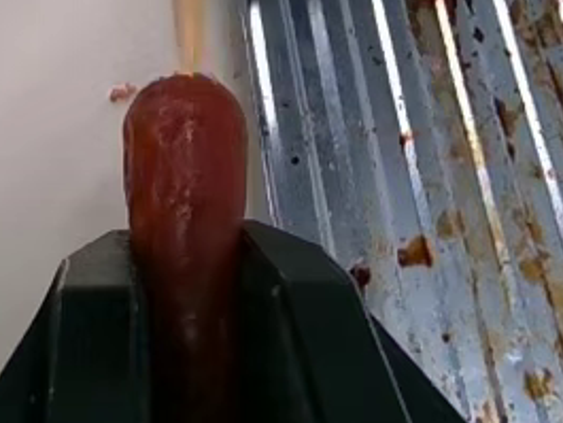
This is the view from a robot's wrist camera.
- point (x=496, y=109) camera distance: 17.6 cm
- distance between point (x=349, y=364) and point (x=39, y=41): 12.5 cm
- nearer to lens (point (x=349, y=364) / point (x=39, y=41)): point (x=349, y=364)
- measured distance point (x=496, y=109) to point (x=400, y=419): 12.0 cm
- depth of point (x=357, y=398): 6.6 cm
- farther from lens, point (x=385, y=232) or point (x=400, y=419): point (x=385, y=232)
